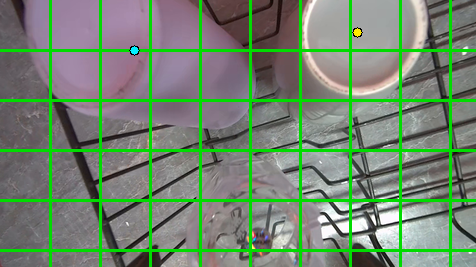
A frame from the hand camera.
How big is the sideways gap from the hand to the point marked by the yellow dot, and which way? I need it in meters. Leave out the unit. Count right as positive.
0.046
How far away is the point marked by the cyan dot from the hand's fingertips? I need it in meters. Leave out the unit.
0.096
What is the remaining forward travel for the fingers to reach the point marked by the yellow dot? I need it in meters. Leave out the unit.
0.036
